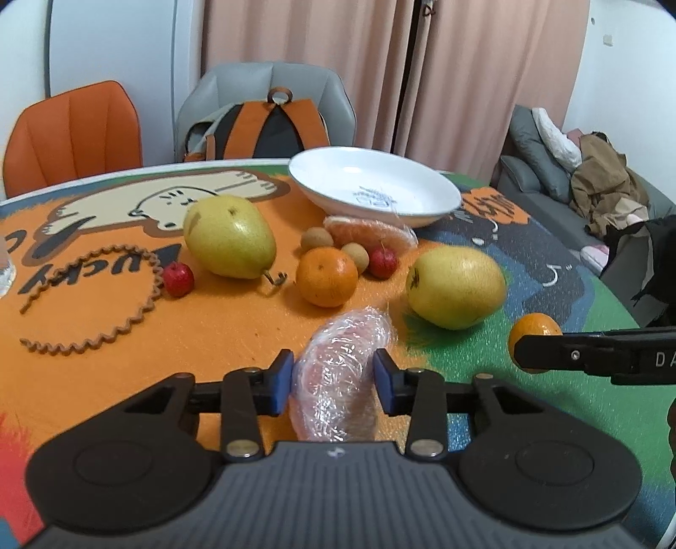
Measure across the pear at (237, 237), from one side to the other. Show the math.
Physical span ≈ 5.8 cm
Opposite edges: (230, 277), (244, 198)
Span in pixels = √((244 - 230)² + (277 - 198)²) = 80 px
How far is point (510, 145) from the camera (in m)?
1.765
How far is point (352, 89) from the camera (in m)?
1.320
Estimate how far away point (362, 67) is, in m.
1.254
